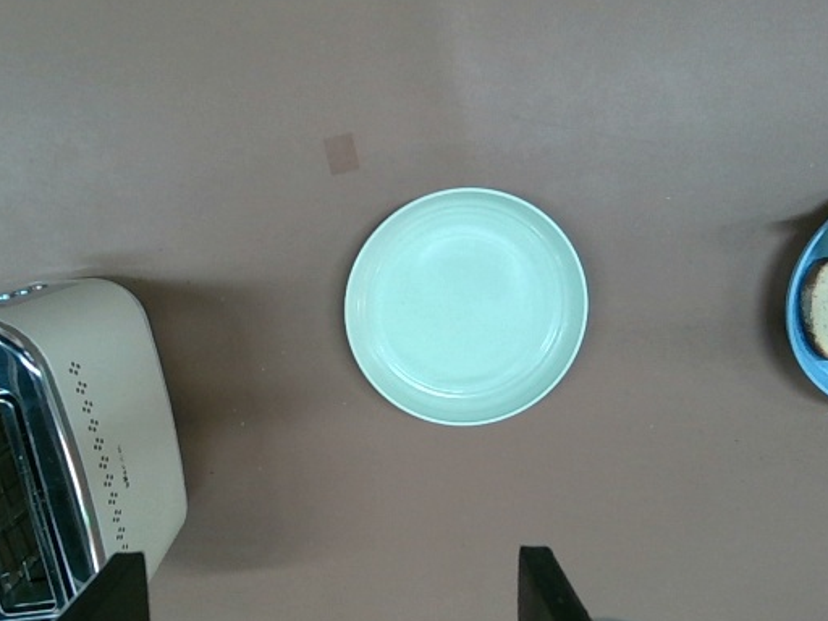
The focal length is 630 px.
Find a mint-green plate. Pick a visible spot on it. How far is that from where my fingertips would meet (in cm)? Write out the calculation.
Where the fingertips would meet: at (337, 562), depth ≈ 16.4 cm
Mint-green plate: at (466, 290), depth ≈ 52.6 cm
Ahead = object depth - fingertip depth = 52.6 - 16.4 = 36.2 cm
Right of the fingertips ≈ 8.5 cm
Down from the fingertips ≈ -9.2 cm
Distance = sqrt(ahead^2 + right^2 + down^2) = sqrt(36.2^2 + 8.5^2 + (-9.2)^2) = 38.3 cm
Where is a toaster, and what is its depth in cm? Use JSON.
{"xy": [33, 390], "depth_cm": 36.5}
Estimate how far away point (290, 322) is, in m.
0.54
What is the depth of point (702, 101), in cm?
49.8
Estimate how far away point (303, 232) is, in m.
0.52
